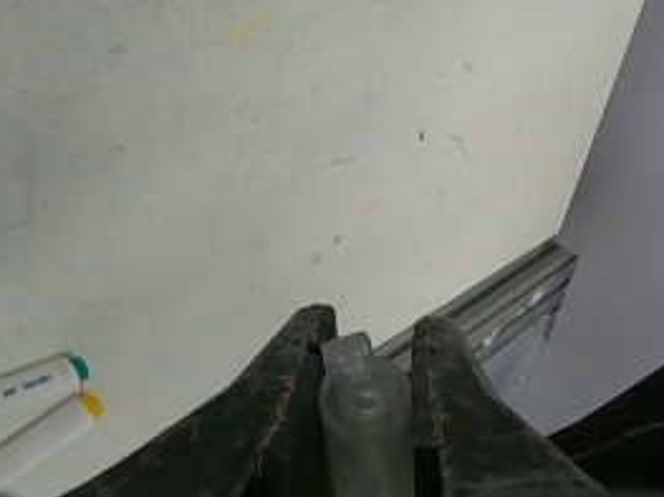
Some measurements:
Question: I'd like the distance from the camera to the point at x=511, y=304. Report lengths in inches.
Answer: 31.2 inches

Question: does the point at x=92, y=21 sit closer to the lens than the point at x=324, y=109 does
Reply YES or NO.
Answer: YES

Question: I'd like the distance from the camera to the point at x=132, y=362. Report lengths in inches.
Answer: 16.6 inches

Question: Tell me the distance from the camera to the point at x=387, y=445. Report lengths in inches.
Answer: 5.3 inches

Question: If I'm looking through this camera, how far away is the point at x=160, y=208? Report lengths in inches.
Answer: 15.2 inches

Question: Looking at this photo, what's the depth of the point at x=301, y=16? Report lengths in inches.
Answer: 15.5 inches

